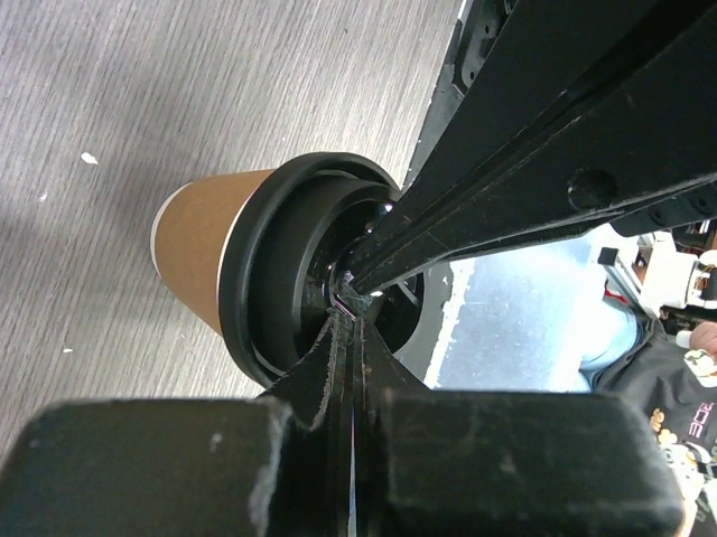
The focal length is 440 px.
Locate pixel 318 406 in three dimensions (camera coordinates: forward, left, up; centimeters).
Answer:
(7.4, 0.7, -2.3)

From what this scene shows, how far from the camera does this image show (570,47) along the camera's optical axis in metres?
0.08

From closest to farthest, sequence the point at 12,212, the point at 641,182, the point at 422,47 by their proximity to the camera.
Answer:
the point at 641,182, the point at 12,212, the point at 422,47

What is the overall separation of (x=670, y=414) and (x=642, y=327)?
0.590 ft

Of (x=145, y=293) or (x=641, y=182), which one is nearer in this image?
(x=641, y=182)

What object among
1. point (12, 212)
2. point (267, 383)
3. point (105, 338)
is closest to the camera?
point (267, 383)

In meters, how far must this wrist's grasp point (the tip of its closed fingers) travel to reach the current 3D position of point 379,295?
0.02

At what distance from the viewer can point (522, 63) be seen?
84 millimetres

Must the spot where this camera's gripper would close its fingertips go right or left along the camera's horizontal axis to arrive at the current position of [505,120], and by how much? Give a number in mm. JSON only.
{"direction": "right", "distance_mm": 34}

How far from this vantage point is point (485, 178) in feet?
0.33

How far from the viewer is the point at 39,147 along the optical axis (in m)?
0.16

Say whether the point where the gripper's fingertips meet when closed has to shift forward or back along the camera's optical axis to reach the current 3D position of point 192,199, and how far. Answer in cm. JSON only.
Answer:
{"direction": "forward", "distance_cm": 2.4}

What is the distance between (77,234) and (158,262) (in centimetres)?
3.3

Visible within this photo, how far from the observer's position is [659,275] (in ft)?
2.88

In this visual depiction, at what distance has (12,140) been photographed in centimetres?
15.7

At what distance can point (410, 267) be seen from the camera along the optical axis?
0.12 m

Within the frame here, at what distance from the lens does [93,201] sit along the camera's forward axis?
0.590ft

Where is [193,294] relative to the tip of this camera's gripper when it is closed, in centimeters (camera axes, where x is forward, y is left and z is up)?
(0.4, 5.5, 1.0)

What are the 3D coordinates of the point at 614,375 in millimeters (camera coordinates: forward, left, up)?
(919, -537, -221)

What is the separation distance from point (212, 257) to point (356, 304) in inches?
1.93

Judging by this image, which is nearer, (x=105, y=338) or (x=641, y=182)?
(x=641, y=182)

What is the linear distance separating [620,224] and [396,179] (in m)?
0.19

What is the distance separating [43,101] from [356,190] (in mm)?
125

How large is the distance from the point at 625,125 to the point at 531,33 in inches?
0.97

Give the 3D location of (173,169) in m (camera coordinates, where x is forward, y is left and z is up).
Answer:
(0.200, 0.085, 0.046)

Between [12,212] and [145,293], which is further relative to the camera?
[145,293]

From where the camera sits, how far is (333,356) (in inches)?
4.10
